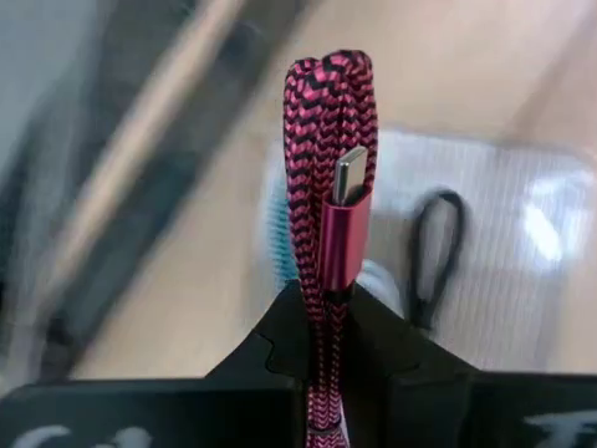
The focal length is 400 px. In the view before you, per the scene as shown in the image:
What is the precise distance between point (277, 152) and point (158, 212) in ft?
0.195

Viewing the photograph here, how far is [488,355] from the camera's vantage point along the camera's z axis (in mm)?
159

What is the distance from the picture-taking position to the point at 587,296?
0.155 m

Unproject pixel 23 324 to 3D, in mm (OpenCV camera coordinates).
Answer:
(-126, 46, 176)

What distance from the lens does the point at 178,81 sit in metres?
0.168

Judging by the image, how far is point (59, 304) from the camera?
0.577 ft

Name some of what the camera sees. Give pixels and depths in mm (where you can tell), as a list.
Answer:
- dark red-maroon USB-C cable [327,148]
- black cable [435,244]
- metal plug [350,174]: 72 mm

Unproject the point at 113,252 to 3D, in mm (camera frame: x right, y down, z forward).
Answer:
(-83, 13, 176)

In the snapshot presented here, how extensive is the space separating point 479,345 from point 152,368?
0.464 feet

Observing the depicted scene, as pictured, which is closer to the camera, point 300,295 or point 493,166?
point 300,295

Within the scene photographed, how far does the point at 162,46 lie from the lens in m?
0.186

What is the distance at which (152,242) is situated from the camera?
181mm

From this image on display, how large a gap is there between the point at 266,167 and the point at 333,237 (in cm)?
10.7

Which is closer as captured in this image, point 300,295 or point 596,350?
point 300,295

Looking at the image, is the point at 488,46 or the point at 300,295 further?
the point at 488,46

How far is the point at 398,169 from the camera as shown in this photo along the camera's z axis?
0.549ft

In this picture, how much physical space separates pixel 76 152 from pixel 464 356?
197 mm

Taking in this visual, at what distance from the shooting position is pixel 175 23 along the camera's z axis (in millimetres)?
185
